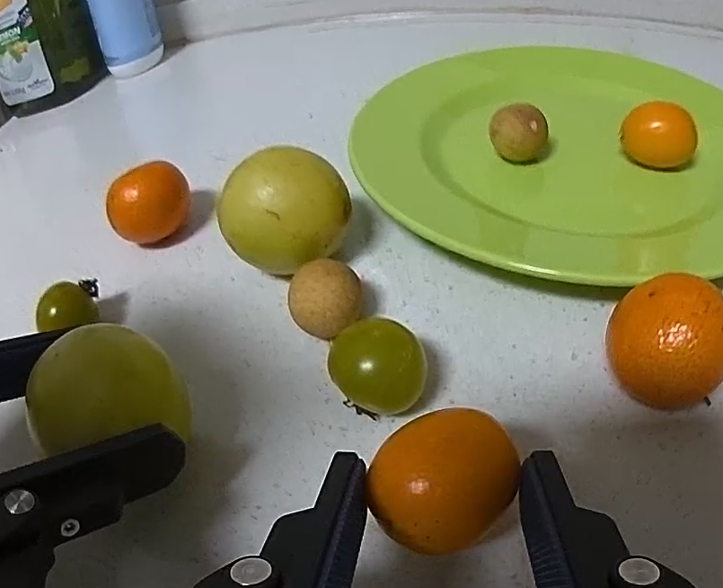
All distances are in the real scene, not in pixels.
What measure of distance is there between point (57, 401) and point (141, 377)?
0.03 meters

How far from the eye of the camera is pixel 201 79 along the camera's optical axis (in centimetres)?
41.3

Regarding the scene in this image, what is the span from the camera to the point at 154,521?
0.497 feet

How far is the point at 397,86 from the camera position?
11.50 inches

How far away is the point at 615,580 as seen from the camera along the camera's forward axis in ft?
0.22

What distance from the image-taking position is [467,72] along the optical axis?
304mm

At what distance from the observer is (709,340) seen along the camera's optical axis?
0.13 meters

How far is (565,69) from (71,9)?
1.426ft

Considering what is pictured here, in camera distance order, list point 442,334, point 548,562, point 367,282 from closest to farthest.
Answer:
point 548,562, point 442,334, point 367,282

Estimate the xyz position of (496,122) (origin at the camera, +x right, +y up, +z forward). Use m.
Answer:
(0.060, 0.079, 0.240)

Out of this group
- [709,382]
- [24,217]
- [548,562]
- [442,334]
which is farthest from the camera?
[24,217]

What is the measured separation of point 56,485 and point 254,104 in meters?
0.30

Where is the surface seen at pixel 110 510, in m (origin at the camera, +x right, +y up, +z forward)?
(-0.059, -0.047, 0.110)

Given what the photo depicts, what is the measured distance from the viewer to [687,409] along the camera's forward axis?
14.8cm

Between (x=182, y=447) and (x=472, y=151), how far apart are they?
0.636 ft

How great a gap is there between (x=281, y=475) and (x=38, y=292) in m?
0.17

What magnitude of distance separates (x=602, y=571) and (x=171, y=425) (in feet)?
0.37

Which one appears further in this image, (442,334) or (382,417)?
(442,334)

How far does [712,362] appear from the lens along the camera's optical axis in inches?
5.00

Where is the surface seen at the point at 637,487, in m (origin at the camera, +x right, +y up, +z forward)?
(0.076, -0.054, 0.134)

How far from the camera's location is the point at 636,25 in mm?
403

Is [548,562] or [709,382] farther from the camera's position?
[709,382]

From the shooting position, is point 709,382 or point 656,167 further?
point 656,167
